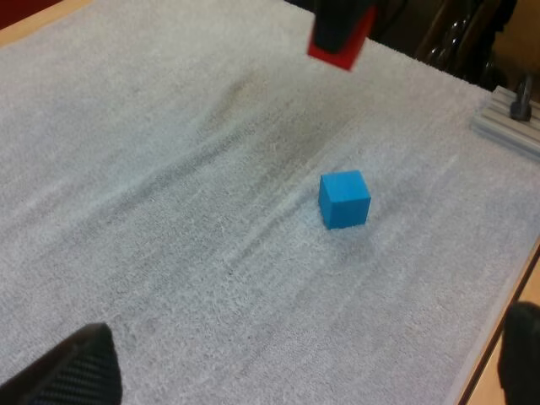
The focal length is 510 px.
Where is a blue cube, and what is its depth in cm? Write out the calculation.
Pixel: (343, 194)
Endpoints: (341, 172), (347, 226)
Size in pixels = sqrt((347 - 341)^2 + (226 - 172)^2) = 54 px
Real size: about 5.4 cm
Distance from the camera = focal length * real size / size in pixels = 510 * 5.4 / 54 = 51.0 cm
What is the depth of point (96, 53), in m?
0.659
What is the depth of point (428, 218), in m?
0.522
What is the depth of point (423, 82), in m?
0.667
